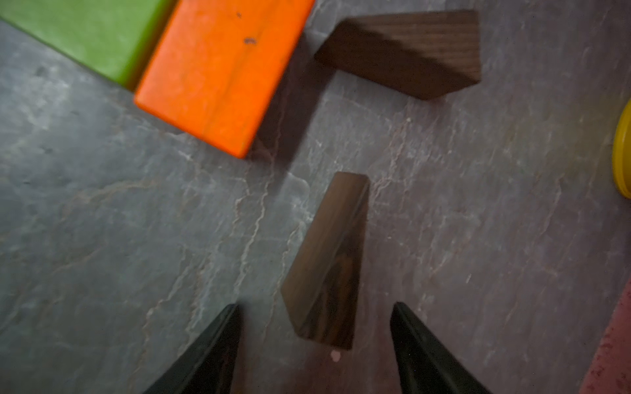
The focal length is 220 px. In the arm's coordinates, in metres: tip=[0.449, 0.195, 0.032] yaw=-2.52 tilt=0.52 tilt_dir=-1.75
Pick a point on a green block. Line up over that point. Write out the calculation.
Green block: pixel (108, 33)
Going straight down, the gripper lands at: (313, 319)
Gap right in the image ≈ -0.058 m
Gap up in the image ≈ 0.089 m
Image right, in the arm's axes = (cos(yaw), sin(yaw)) = (cos(-2.52), sin(-2.52)) = (-0.813, -0.582)
Image up, in the arm's axes = (-sin(yaw), cos(yaw)) = (0.582, -0.813)
Move = gap right × image right + gap up × image up = -0.058 × (-0.813, -0.582) + 0.089 × (0.582, -0.813) = (0.099, -0.039) m
New position = tip + move = (0.449, 0.195) + (0.099, -0.039) = (0.548, 0.156) m
Distance to move = √(0.099² + (-0.039)²) = 0.106 m
Lined up to begin with (within 0.02 m)? 0.106 ≥ 0.02, so no
